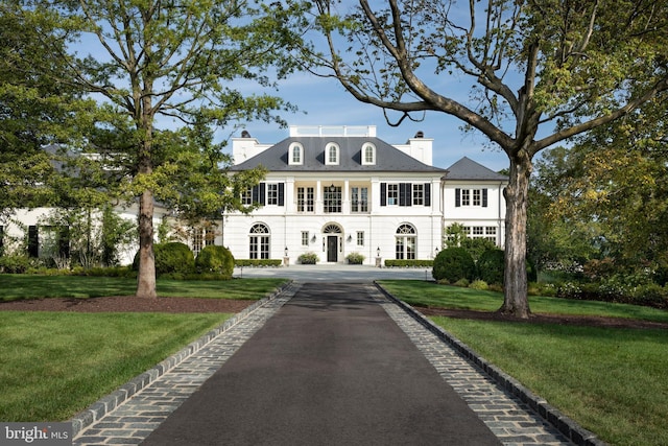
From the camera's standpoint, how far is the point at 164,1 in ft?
50.8

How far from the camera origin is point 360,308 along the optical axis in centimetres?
1528

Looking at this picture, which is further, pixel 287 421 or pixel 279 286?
pixel 279 286

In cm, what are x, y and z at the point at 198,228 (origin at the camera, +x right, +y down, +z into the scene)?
(-976, 38, 4038)

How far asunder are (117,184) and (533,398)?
12.3 meters

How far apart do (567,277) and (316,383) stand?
2425cm

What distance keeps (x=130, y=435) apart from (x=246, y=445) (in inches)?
42.7

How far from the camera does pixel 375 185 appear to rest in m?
44.5

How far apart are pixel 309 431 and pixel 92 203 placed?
10.2m

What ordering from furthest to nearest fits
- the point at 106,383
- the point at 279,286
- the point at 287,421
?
the point at 279,286
the point at 106,383
the point at 287,421

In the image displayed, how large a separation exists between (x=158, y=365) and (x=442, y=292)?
14.2m

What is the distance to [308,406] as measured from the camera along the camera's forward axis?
19.1 feet

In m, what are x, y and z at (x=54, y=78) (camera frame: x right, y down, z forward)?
(-7.05, -3.64, 14.12)

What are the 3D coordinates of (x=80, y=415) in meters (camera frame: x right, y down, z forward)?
(-2.36, 1.79, 5.21)

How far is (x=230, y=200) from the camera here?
15188mm

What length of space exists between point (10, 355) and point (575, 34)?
11.8m

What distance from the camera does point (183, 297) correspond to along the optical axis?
55.3ft

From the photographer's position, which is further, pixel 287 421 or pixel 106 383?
pixel 106 383

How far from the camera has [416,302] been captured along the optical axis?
54.5 feet

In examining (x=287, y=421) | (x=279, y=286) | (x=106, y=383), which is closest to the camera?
(x=287, y=421)

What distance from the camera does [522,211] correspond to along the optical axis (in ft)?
44.2

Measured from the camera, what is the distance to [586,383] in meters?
6.60

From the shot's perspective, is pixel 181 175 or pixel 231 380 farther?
pixel 181 175
